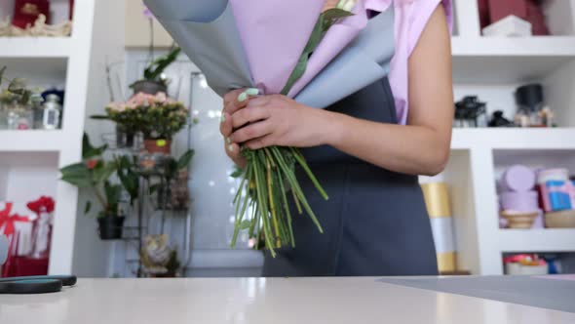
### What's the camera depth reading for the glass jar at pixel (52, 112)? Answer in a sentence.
From the look of it, the glass jar at pixel (52, 112) is 7.2 ft from the camera.

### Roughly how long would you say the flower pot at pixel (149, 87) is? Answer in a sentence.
Measured along its longest side, the flower pot at pixel (149, 87) is about 0.4 ft.

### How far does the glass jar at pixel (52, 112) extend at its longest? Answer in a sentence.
The physical length of the glass jar at pixel (52, 112) comes to roughly 0.4 ft.

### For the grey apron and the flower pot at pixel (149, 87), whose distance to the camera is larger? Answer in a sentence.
Depth comparison of the grey apron and the flower pot at pixel (149, 87): the farther is the flower pot.

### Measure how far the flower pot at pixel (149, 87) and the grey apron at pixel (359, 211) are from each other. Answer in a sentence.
The straight-line distance between the flower pot at pixel (149, 87) and the grey apron at pixel (359, 211) is 4.0 ft.

